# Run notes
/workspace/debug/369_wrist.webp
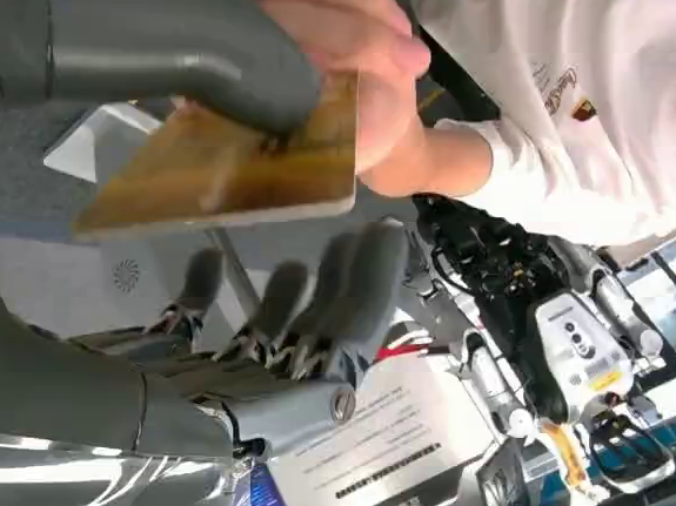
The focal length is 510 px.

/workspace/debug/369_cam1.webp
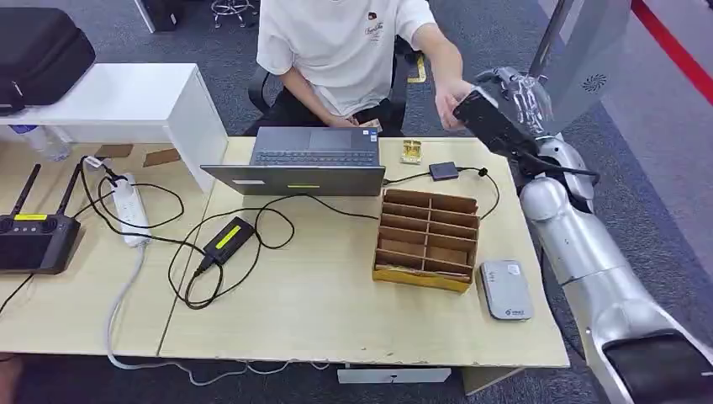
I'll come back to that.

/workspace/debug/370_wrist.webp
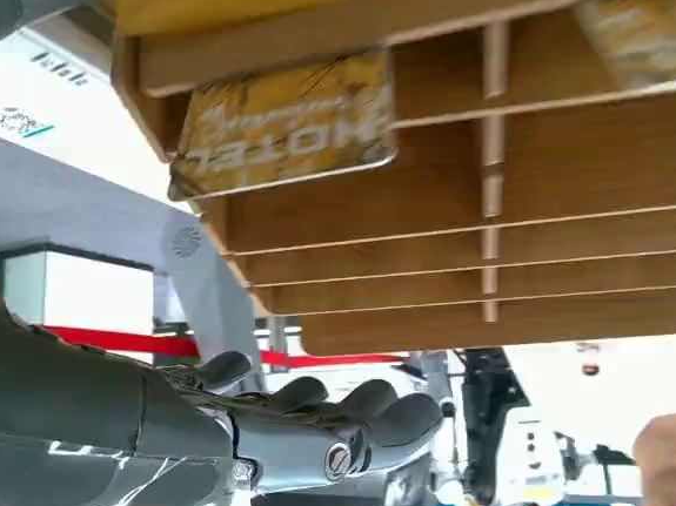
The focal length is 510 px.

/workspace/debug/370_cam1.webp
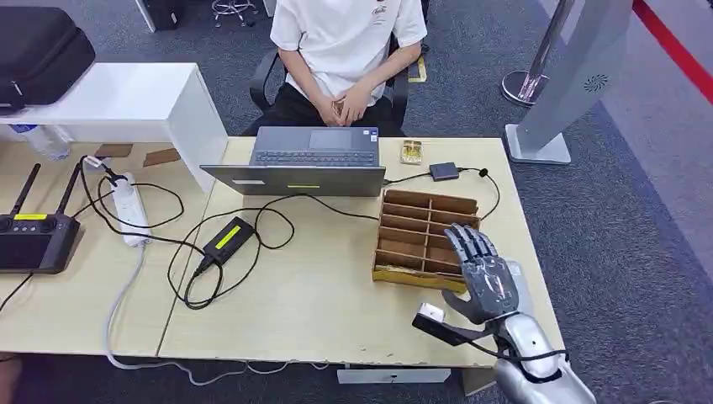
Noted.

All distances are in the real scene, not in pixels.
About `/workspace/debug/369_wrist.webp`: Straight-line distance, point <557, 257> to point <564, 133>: 1.22 meters.
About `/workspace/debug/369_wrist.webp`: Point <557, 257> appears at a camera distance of 1.94 meters.
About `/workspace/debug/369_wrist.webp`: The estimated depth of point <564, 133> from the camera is 0.83 meters.
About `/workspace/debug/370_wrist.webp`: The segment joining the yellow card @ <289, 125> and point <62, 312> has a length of 3.54 meters.
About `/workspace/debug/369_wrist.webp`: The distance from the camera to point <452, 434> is 6.88 meters.
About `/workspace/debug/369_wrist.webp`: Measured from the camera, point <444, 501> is 6.69 meters away.
